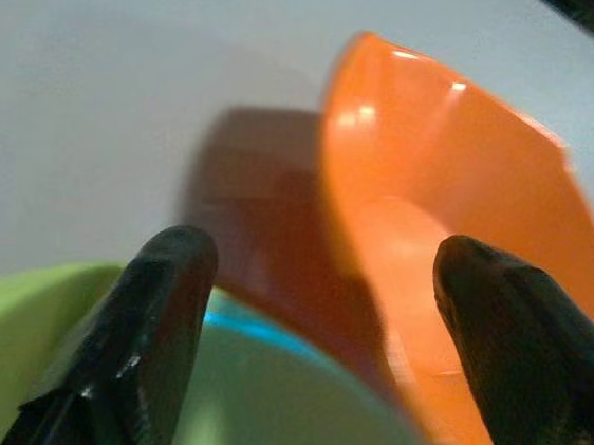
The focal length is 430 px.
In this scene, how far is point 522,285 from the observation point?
0.075 meters

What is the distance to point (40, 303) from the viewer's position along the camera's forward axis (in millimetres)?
102

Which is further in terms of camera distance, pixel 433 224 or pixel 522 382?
pixel 433 224

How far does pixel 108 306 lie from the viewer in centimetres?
6.6

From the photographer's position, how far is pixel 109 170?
0.142 metres

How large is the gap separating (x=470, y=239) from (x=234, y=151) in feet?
0.346

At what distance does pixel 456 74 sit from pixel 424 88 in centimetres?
2.0

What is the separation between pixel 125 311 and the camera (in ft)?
0.214

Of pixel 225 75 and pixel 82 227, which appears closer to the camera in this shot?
pixel 82 227

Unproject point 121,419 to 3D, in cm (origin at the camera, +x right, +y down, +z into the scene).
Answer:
(-2.5, 2.7, 6.0)

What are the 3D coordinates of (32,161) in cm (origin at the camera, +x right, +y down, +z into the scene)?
(-8.0, -1.9, 12.9)

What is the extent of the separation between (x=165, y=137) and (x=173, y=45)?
2.00 inches

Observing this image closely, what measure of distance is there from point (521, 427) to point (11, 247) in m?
0.119

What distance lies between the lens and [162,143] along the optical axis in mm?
158

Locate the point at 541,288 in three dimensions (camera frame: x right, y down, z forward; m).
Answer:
(0.041, 0.011, 0.073)

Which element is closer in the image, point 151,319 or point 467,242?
point 151,319

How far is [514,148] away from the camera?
8.82 inches

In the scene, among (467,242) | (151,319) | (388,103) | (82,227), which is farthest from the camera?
(388,103)

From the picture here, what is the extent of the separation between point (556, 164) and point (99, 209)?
22.0 cm

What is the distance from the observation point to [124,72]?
6.46 inches

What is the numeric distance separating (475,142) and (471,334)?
6.16 inches

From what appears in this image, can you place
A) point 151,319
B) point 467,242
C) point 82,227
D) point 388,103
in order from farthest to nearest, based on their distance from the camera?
point 388,103 > point 82,227 > point 467,242 > point 151,319

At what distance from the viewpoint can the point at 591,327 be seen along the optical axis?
66 mm
